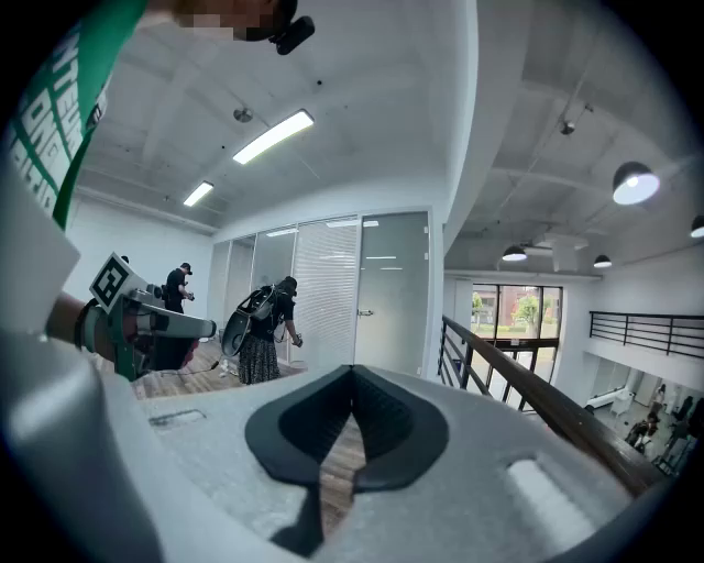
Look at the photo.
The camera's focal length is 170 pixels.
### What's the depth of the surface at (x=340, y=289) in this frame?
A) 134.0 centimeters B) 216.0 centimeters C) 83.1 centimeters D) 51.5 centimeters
B

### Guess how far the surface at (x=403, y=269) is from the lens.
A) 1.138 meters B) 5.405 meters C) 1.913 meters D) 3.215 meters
C

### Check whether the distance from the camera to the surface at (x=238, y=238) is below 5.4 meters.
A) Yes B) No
A

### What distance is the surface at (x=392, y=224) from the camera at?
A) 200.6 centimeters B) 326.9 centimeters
A

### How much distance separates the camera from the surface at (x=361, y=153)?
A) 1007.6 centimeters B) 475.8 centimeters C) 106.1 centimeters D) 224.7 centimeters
D

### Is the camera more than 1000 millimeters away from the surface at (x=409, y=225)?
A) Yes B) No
A

